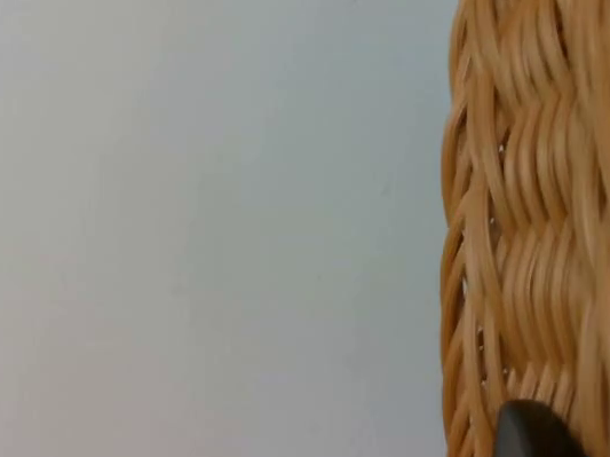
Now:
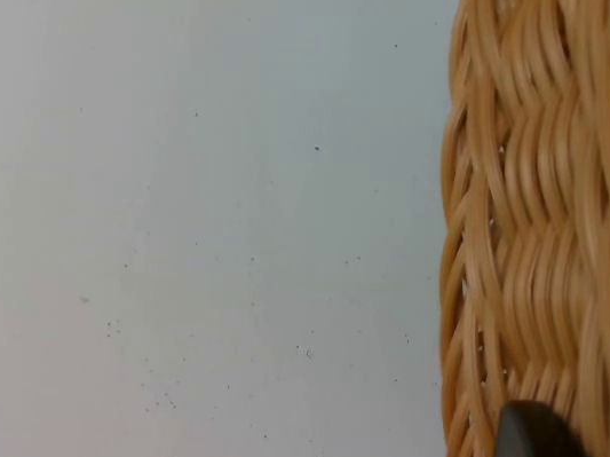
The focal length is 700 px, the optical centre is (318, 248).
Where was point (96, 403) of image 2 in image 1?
[160, 382]
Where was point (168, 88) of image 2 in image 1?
[260, 120]
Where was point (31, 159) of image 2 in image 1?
[136, 165]
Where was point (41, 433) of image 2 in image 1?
[112, 401]
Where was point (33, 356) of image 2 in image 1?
[114, 334]
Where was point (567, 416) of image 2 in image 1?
on the gripper
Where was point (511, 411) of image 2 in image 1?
on the gripper
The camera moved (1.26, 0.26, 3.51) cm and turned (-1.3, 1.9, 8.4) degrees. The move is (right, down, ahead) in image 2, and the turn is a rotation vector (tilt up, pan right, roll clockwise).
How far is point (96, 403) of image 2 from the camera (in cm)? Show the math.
Match in image 1: (160, 382)
Lens distortion: small
With the camera's turn undone = (160, 382) rotated by (1.3, -1.9, -8.4) degrees = (157, 390)
Disparity in x = 157 - 96 = 61 px
Pixels from centre = 157 - 318 = -161 px
Depth = (focal length * move right - pixels from centre * move ahead) / disparity = (700 * 1.26 - (-161) * 3.51) / 61 = (882 - (-565.11)) / 61 = 1447.11 / 61 = 23.7 cm
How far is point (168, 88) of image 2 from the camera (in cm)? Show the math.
Match in image 1: (260, 120)
Lens distortion: small
With the camera's turn undone = (260, 120) rotated by (1.3, -1.9, -8.4) degrees = (217, 115)
Disparity in x = 217 - 168 = 49 px
Pixels from centre = 217 - 318 = -101 px
Depth = (focal length * move right - pixels from centre * move ahead) / disparity = (700 * 1.26 - (-101) * 3.51) / 49 = (882 - (-354.51)) / 49 = 1236.51 / 49 = 25.2 cm
